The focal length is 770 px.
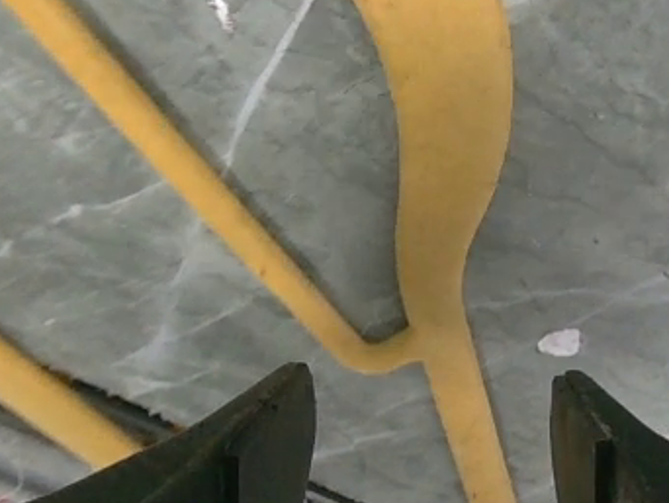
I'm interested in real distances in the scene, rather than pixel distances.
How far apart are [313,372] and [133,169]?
0.200ft

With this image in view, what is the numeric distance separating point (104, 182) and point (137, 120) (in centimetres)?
1.6

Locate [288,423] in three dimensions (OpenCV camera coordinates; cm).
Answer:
(-0.8, 3.0, 13.4)

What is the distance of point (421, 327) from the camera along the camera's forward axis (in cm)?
17.2

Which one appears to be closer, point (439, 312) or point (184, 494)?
point (184, 494)

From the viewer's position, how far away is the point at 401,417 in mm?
189

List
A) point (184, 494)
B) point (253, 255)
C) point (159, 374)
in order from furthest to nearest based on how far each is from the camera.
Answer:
point (159, 374), point (253, 255), point (184, 494)

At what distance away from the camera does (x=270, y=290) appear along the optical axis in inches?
6.58

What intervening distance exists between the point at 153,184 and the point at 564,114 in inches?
3.12

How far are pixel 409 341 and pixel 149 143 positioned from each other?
0.07 meters

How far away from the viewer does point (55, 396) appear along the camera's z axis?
0.18 meters

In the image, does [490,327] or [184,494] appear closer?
[184,494]

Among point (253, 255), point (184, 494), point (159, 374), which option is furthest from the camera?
point (159, 374)

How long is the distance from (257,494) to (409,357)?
68 mm

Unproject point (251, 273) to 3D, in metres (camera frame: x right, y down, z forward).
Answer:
(-0.017, 0.005, 0.165)

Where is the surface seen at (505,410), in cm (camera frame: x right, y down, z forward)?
(4.3, 4.0, 18.8)

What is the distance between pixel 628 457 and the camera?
9.0 centimetres

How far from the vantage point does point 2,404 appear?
0.613ft

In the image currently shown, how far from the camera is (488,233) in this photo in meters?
0.16

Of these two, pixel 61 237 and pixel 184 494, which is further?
pixel 61 237

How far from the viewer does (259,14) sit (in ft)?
0.44

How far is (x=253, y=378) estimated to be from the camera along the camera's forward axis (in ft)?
0.60

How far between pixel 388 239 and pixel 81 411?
81 mm
